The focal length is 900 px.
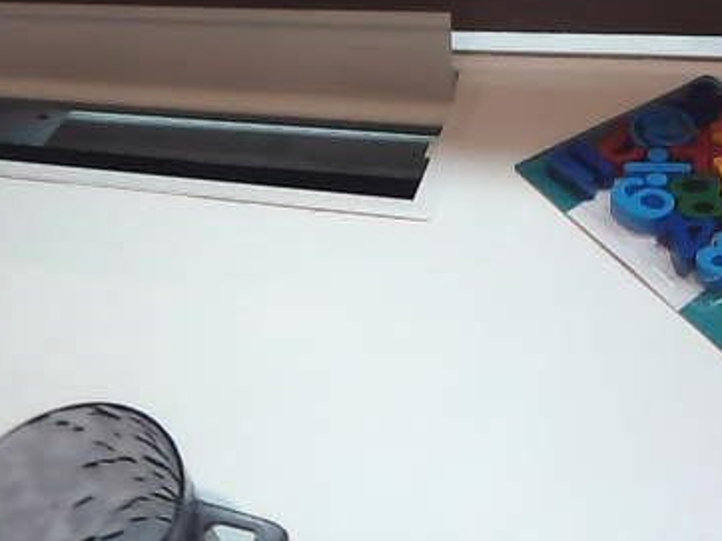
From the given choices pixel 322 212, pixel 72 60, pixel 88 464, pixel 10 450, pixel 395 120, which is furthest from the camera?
pixel 72 60

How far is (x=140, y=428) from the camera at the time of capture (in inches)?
11.57

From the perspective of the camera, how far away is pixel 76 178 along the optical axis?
551mm

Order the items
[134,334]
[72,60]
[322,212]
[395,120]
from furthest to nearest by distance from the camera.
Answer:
[72,60], [395,120], [322,212], [134,334]

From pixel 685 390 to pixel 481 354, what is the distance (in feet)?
0.279

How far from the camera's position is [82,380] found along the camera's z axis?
1.419ft

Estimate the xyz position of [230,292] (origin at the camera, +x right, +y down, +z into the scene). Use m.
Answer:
(-0.067, 0.011, 0.462)

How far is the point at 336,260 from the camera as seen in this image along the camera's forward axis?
1.538 feet

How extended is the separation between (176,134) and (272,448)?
0.255 meters

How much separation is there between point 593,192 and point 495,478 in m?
0.175

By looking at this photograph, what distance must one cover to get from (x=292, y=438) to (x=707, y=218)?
0.219 meters

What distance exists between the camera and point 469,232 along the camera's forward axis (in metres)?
0.470

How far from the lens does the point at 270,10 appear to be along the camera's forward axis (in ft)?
1.826

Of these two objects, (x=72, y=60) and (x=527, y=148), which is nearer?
(x=527, y=148)

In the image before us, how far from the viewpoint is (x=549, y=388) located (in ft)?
1.295

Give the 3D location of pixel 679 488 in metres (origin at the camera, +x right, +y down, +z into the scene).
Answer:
(0.121, 0.083, 0.354)

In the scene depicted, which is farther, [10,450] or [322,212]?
[322,212]

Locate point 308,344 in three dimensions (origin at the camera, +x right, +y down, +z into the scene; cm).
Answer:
(-2.5, 3.5, 43.0)

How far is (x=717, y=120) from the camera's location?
0.487 meters

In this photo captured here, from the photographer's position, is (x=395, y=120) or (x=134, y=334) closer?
(x=134, y=334)

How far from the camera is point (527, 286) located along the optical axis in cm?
43.8

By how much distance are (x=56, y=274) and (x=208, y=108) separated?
159mm

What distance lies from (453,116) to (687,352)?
0.209 metres
